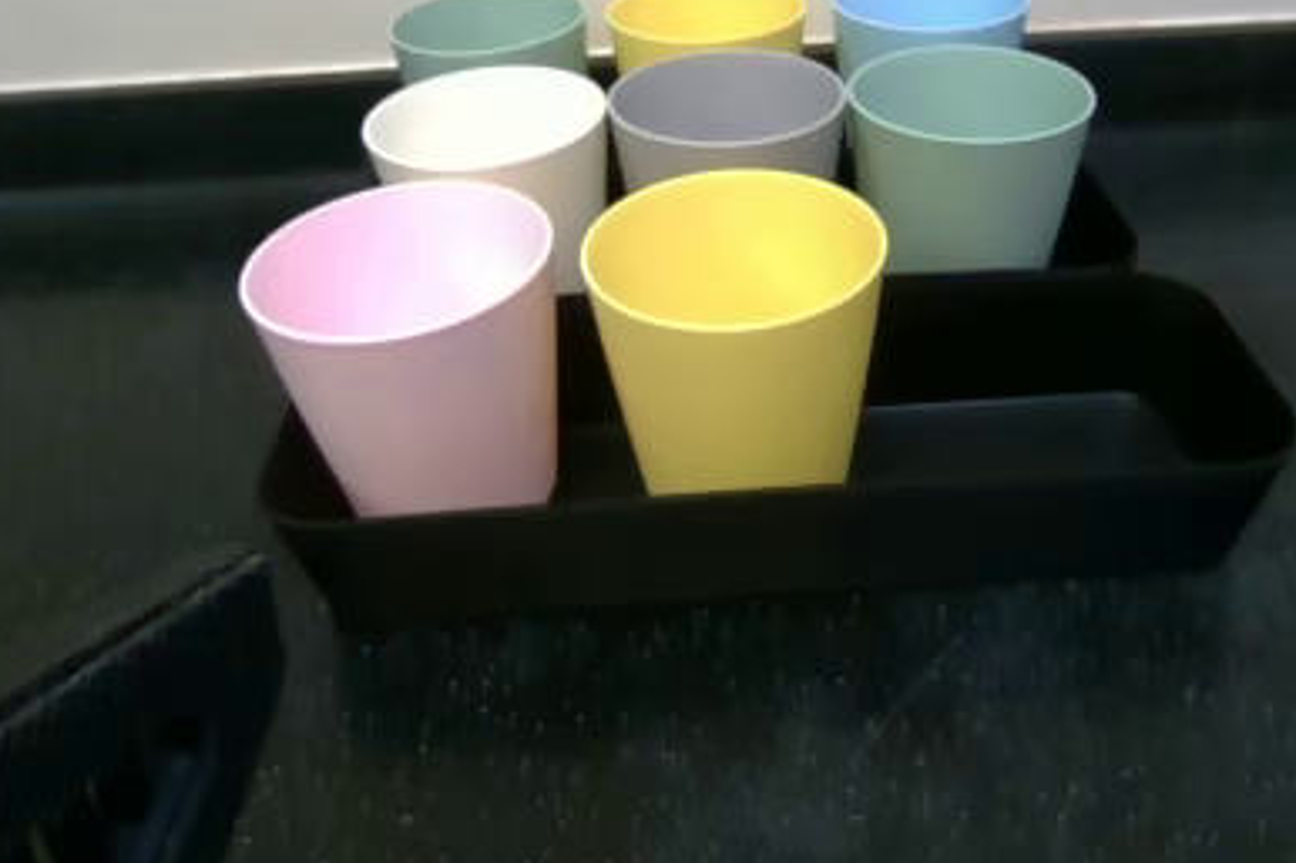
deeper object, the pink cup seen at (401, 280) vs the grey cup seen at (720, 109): the grey cup
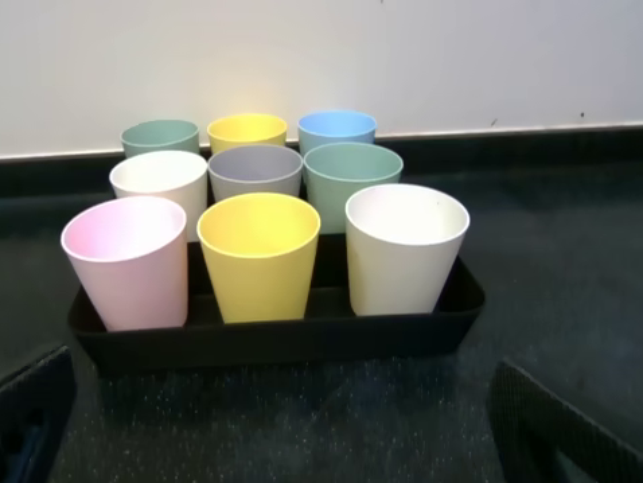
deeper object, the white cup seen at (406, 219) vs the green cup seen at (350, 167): the green cup
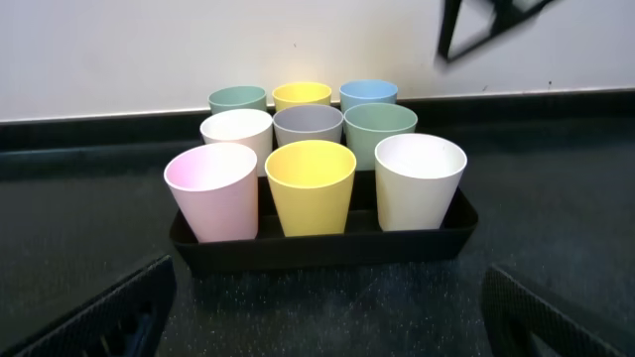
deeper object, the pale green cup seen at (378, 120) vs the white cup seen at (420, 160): the pale green cup
